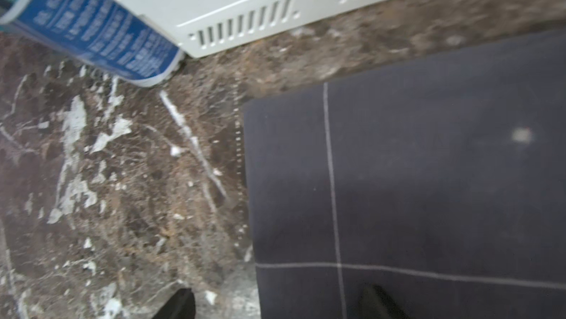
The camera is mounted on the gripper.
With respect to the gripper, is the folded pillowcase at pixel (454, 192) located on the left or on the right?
Right.
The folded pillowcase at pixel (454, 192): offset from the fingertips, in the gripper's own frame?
Right: 6.8 cm; up: 3.9 cm; forward: 1.5 cm.
